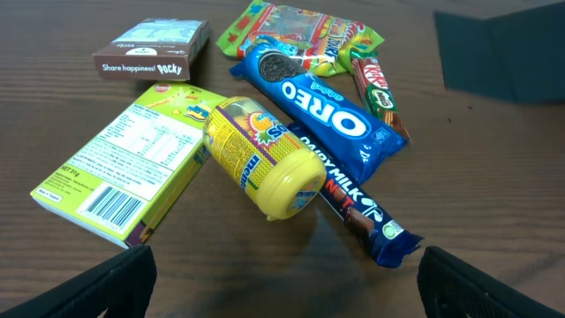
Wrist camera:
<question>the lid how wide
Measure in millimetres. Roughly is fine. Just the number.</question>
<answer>52</answer>
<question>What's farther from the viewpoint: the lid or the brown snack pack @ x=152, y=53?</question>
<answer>brown snack pack</answer>
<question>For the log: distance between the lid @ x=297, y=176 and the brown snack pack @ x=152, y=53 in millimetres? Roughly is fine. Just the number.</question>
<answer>169</answer>
